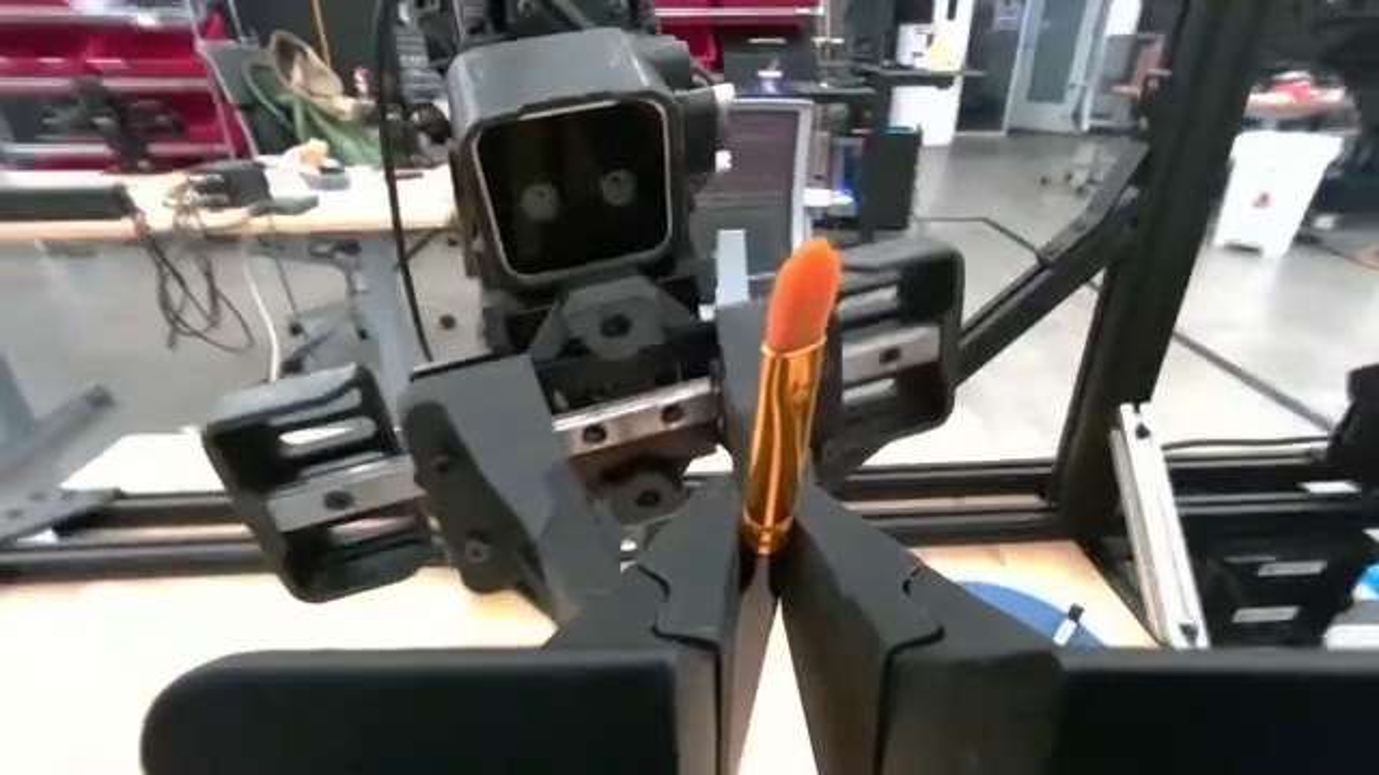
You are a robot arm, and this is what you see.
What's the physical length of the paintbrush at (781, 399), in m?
About 0.040 m.

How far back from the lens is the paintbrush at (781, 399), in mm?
About 83 mm.

